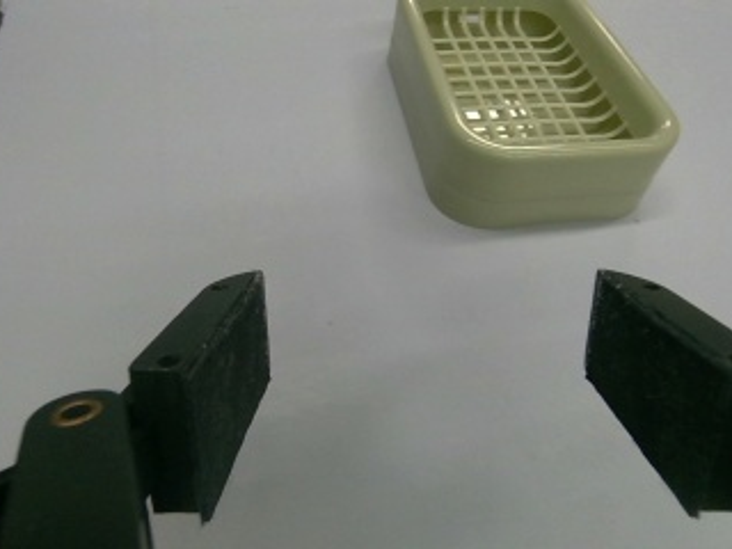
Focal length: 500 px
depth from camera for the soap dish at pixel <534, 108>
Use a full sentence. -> The estimated depth of the soap dish at pixel <534, 108> from the camera is 20 centimetres.
